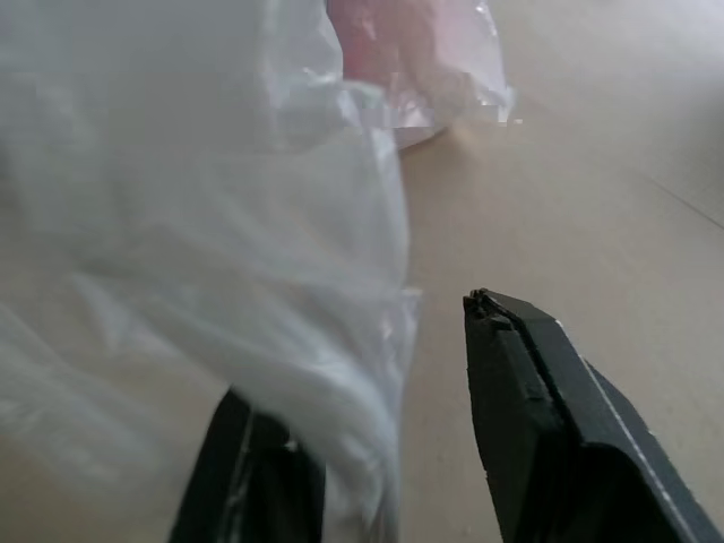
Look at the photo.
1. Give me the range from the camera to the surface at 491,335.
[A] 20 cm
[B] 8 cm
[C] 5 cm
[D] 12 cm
[B]
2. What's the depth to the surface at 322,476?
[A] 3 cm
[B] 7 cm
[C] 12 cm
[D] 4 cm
[B]
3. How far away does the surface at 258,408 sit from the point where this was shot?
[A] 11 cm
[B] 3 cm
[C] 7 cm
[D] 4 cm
[C]
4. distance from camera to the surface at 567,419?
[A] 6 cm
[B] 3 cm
[A]
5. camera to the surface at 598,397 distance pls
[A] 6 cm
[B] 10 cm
[A]
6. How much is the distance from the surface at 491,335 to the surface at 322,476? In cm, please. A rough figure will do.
4 cm
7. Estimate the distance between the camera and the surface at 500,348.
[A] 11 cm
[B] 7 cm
[B]
